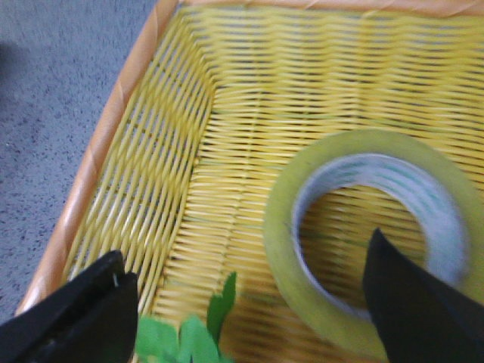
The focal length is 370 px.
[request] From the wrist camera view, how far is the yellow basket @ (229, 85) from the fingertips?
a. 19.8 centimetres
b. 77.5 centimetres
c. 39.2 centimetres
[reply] a. 19.8 centimetres
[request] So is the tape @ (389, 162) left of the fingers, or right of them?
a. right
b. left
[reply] a. right
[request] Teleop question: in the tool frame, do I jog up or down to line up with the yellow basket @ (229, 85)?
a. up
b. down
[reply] a. up
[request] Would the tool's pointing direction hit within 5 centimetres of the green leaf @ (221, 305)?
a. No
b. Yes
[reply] a. No
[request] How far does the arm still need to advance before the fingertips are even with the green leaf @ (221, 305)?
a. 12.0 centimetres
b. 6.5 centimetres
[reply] b. 6.5 centimetres
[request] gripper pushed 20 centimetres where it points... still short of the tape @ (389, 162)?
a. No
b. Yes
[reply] a. No
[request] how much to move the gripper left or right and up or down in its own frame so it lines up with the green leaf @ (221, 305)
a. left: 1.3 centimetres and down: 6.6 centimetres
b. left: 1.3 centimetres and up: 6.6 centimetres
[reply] a. left: 1.3 centimetres and down: 6.6 centimetres
